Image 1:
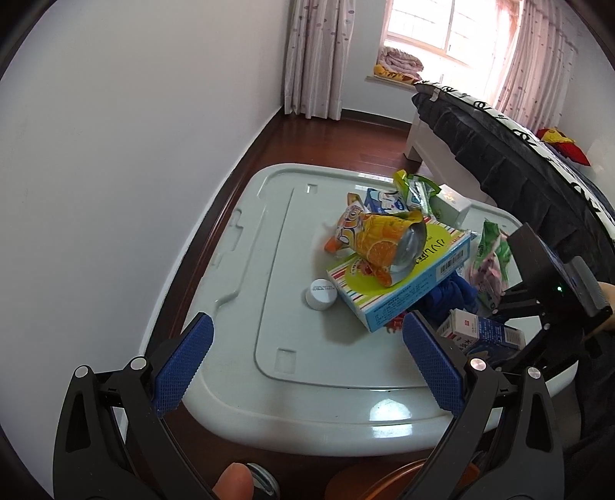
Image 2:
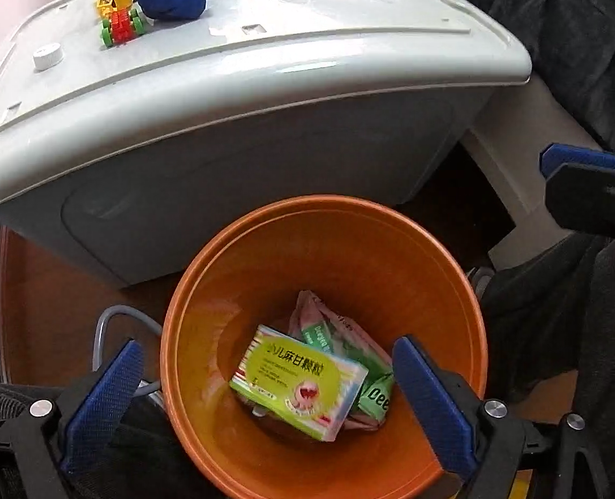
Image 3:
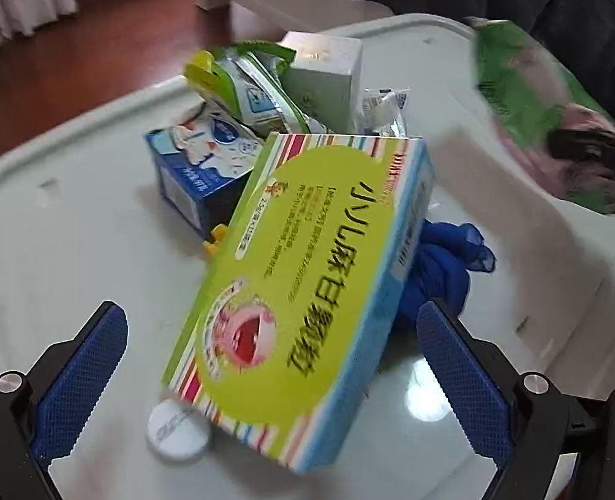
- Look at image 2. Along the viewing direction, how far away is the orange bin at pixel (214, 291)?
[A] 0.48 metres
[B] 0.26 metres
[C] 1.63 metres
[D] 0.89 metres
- B
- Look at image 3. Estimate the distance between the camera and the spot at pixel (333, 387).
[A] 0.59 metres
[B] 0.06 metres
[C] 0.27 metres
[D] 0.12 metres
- D
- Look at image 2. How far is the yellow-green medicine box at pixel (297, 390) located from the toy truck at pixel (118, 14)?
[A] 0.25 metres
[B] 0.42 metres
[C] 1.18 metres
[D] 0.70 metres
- B
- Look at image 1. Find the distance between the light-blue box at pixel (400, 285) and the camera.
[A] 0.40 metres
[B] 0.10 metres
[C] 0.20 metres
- C
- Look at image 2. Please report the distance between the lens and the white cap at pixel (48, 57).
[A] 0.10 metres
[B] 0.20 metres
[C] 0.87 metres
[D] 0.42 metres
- B
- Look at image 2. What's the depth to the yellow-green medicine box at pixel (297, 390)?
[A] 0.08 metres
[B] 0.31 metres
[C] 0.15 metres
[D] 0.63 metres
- B
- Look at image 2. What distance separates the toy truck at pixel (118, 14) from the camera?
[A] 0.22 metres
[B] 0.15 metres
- A
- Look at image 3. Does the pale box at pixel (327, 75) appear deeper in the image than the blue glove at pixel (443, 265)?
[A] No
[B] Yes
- B
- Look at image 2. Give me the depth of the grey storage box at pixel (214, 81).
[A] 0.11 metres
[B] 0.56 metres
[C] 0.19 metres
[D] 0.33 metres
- C
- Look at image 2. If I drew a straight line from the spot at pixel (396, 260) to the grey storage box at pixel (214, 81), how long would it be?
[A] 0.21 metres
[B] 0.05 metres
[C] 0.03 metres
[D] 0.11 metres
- A
